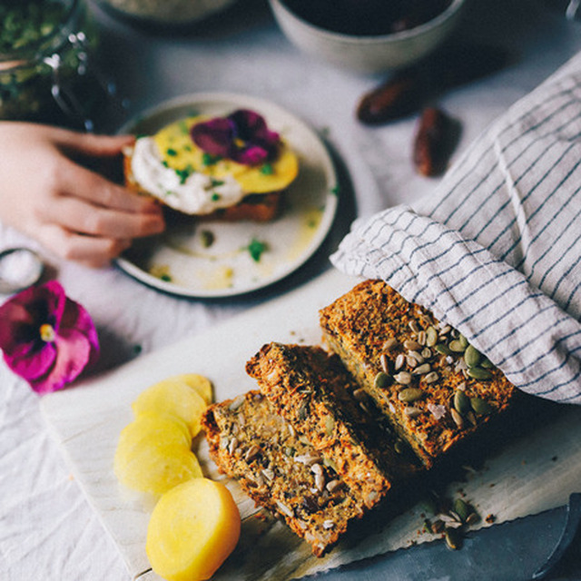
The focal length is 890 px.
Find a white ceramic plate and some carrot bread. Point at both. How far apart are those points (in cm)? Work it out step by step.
White ceramic plate: at (237, 239), depth: about 63.0 cm
Carrot bread: at (414, 368), depth: about 49.8 cm
Offset in the image plane: about 13.3 cm
Depth offset = 63.0 - 49.8 = 13.2 cm
Distance = sqrt(offset in the image plane^2 + depth offset^2) = sqrt(13.3^2 + 13.2^2) = 18.7 cm
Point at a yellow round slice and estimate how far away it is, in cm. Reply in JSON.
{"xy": [158, 467], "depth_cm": 52.1}
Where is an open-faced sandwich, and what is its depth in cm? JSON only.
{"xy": [213, 167], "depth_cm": 61.0}
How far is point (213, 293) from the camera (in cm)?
59.1
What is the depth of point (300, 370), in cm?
50.8
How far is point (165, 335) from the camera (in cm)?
61.2
